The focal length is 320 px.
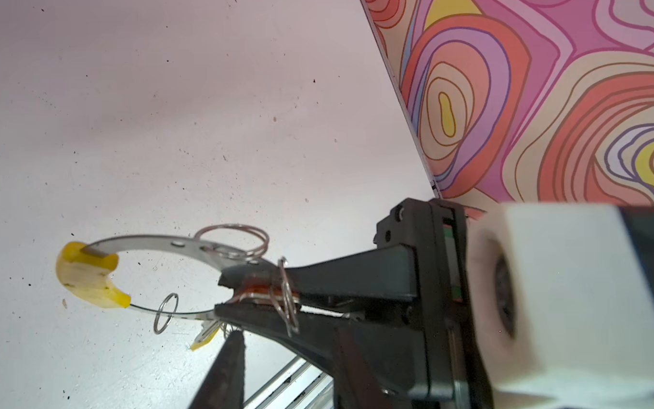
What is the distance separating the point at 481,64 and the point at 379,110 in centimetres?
20.5

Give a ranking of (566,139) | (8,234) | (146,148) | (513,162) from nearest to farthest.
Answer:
(8,234), (146,148), (566,139), (513,162)

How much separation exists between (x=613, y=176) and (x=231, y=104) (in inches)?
24.58

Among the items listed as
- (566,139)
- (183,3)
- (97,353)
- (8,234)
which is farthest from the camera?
(566,139)

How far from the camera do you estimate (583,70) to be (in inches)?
21.40

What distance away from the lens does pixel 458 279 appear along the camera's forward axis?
14.3 cm

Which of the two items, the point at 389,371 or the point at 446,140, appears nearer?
the point at 389,371

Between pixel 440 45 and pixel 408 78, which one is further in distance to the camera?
pixel 408 78

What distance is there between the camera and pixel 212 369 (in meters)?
0.08

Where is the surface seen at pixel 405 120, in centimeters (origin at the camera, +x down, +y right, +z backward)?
(-17.6, 16.8, -72.0)

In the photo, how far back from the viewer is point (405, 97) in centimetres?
78.6

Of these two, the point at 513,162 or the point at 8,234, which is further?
the point at 513,162

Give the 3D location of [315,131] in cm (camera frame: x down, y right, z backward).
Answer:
(-12.5, -2.3, -56.8)

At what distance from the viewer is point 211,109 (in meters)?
0.46

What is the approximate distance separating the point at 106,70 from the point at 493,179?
72.8 cm

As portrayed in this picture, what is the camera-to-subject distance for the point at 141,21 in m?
0.40

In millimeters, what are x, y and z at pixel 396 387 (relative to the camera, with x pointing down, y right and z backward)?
(58, 23, -122)

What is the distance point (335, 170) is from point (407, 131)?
0.23 meters

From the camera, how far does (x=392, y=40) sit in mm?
746

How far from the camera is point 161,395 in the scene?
15.38 inches

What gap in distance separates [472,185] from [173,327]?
649 mm

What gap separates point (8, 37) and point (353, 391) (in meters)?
0.49

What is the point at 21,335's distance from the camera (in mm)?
314
